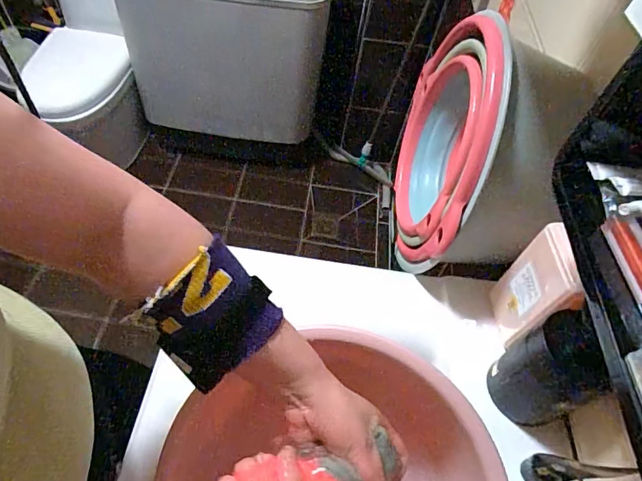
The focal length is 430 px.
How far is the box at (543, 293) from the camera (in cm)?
50.8
